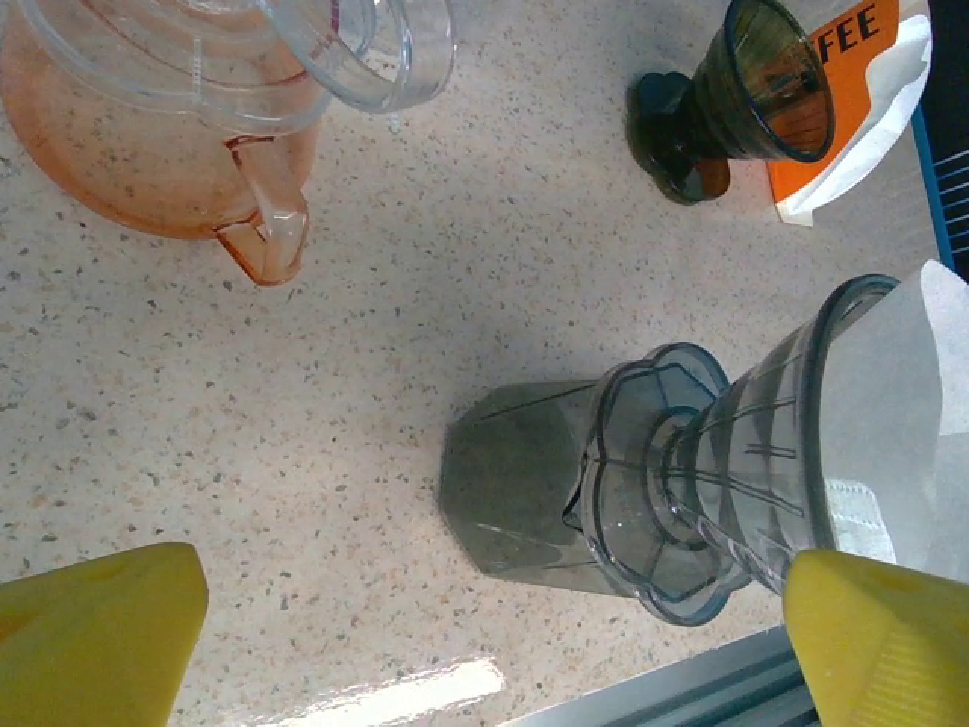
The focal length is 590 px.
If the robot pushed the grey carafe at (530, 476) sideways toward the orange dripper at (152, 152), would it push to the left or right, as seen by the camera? left
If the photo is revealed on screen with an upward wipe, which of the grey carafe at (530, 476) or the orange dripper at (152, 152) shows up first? the grey carafe
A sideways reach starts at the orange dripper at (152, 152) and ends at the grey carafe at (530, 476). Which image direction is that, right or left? right
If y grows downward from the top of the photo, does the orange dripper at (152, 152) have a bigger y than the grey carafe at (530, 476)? no
